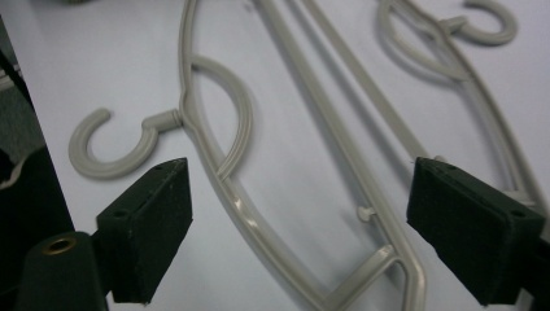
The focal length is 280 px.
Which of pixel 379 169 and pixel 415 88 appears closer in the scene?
pixel 379 169

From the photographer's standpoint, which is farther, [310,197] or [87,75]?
[87,75]

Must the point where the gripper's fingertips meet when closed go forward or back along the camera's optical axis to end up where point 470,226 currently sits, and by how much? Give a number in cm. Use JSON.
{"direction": "back", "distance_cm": 3.9}

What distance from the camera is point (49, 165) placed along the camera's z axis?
0.985 feet

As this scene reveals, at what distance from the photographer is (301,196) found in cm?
18.7

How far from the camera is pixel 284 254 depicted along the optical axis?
0.170 m

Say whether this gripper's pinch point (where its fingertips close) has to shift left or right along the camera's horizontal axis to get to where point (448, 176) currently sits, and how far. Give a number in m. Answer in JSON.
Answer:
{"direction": "right", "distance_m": 0.042}

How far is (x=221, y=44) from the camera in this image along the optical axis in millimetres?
252

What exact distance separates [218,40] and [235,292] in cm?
20.7

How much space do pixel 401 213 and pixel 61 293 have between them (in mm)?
180

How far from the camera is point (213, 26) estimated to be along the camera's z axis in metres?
0.262

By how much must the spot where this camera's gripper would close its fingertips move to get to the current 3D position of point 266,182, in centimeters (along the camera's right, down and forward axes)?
(-1.4, 0.9, 8.0)

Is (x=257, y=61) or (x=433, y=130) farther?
(x=257, y=61)

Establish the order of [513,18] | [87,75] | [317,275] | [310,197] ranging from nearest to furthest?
1. [317,275]
2. [310,197]
3. [87,75]
4. [513,18]

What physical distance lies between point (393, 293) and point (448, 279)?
34mm

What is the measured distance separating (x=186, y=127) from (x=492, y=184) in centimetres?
22.0

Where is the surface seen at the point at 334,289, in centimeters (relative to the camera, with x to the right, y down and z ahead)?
(3.5, 7.7, 16.2)

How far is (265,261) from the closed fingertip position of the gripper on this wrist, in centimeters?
8.0

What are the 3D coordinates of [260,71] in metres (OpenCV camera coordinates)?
(-0.012, -0.071, 0.237)

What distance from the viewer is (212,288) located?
0.161 meters

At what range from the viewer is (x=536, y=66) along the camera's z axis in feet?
0.785

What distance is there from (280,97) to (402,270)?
0.147 m

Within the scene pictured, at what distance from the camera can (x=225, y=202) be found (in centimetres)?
18.5

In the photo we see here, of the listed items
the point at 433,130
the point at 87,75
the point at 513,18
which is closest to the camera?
the point at 433,130

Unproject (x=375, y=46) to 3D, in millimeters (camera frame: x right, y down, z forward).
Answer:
(91, -99, 251)

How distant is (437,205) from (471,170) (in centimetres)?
14.3

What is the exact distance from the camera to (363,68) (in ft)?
0.788
